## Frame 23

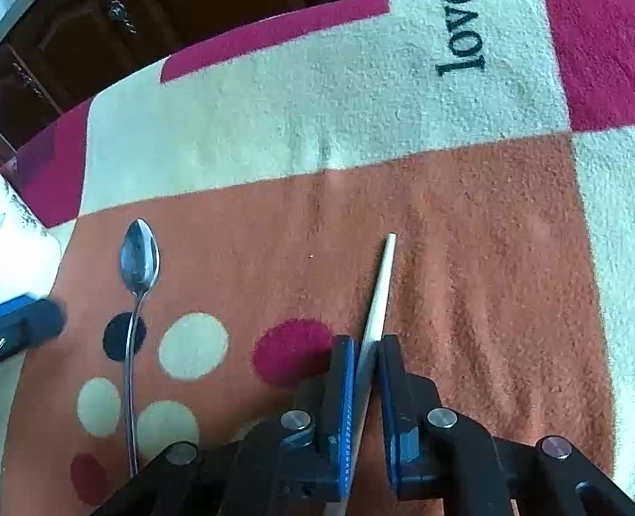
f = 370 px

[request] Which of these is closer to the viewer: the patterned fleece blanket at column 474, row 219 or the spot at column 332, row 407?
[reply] The nearer one is the spot at column 332, row 407.
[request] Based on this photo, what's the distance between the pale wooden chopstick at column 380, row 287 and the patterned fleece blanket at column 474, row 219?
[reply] Around 4.7 centimetres.
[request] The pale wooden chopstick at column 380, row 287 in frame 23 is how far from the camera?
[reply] The pale wooden chopstick at column 380, row 287 in frame 23 sits about 13.6 centimetres away.
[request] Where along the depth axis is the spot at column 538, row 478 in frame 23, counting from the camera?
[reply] Close to 5.7 centimetres.
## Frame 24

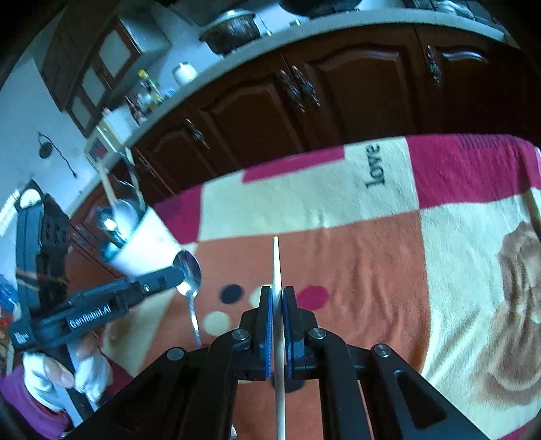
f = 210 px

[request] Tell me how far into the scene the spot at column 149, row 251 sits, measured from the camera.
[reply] Depth: 26.2 centimetres.
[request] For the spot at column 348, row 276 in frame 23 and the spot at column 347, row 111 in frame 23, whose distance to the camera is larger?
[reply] The spot at column 347, row 111 in frame 23 lies farther out.
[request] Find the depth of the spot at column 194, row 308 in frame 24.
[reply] Somewhere near 26.2 centimetres.
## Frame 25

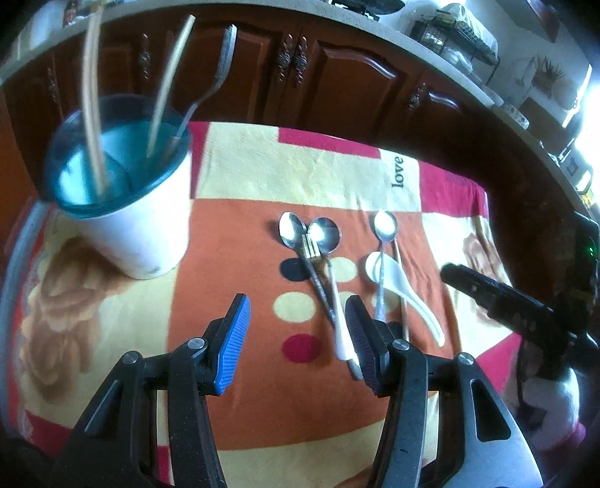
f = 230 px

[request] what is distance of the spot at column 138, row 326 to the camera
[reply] Depth: 16.6 centimetres.
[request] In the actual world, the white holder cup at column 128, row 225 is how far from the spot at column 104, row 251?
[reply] Close to 4.7 centimetres.
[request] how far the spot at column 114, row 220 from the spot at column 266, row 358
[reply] 16.0 centimetres or so.
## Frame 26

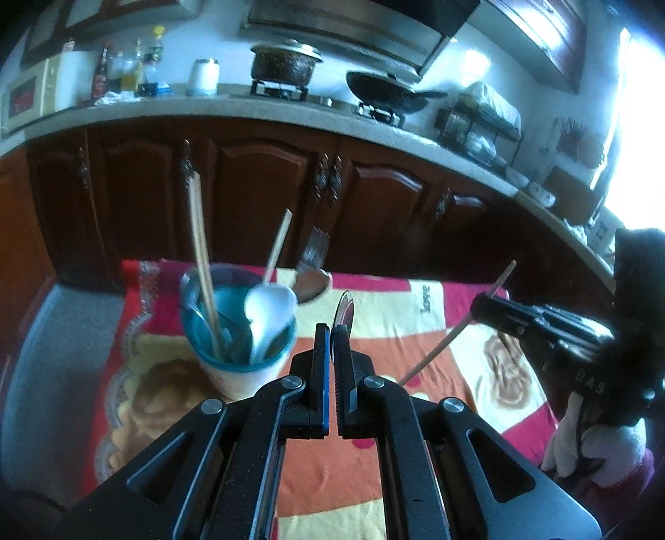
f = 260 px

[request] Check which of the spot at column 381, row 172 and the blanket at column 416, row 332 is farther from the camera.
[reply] That would be the spot at column 381, row 172.
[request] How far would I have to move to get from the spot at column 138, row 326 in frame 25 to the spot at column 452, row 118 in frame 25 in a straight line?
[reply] That's roughly 104.5 centimetres.
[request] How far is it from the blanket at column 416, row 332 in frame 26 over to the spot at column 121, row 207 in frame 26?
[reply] It's about 92.2 centimetres.
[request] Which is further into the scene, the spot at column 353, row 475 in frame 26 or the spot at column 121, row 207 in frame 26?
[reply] It would be the spot at column 121, row 207 in frame 26.
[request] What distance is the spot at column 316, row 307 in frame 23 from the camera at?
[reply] Maybe 14.5 centimetres.
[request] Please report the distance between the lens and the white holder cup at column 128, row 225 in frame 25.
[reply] I'd estimate 11.8 centimetres.
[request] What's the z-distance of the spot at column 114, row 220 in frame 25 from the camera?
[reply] Close to 10.6 centimetres.
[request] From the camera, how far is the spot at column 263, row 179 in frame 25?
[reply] Depth: 28.2 centimetres.
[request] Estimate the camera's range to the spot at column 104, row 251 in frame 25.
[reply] I'd estimate 13.3 centimetres.
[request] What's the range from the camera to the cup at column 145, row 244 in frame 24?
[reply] It's 25.3 centimetres away.
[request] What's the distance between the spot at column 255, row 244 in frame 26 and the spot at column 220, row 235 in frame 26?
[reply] About 12.5 centimetres.
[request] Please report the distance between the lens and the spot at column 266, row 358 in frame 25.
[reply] Its depth is about 18.4 centimetres.
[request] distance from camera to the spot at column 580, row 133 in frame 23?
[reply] The depth is 12.8 centimetres.
